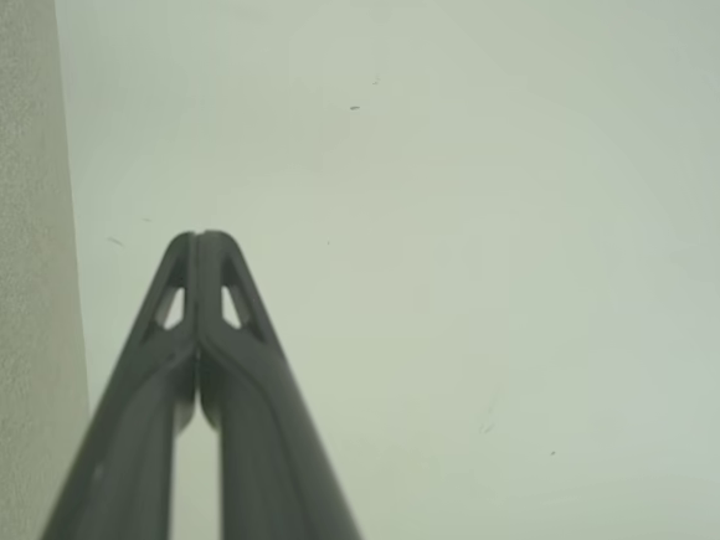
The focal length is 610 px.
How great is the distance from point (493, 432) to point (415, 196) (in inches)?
14.68

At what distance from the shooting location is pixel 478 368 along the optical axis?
79.7cm

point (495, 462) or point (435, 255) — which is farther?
point (495, 462)

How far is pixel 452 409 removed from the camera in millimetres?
838

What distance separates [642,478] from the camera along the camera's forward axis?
93.0cm

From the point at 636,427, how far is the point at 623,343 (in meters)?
0.145

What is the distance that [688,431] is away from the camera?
0.879 meters

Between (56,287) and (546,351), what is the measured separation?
23.41 inches

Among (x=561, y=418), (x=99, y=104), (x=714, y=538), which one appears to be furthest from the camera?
(x=714, y=538)

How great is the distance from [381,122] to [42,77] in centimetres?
36.6

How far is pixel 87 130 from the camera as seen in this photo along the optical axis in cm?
54.6

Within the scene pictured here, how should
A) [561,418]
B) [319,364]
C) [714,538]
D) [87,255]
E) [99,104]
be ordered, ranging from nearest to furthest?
[99,104] < [87,255] < [319,364] < [561,418] < [714,538]

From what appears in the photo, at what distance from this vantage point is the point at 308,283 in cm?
69.7

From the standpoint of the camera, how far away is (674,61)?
582mm

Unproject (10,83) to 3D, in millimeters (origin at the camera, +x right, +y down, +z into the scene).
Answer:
(-148, -79, 227)

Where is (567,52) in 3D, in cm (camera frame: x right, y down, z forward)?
(17.6, -18.8, 56.4)

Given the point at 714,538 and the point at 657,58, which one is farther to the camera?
the point at 714,538

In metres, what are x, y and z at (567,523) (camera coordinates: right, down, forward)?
(0.275, 0.347, 0.987)

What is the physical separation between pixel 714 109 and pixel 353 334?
16.16 inches

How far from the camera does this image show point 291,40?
0.526 metres

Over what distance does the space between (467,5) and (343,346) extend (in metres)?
0.407

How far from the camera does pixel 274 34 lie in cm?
52.0

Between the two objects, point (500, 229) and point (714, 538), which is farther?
point (714, 538)
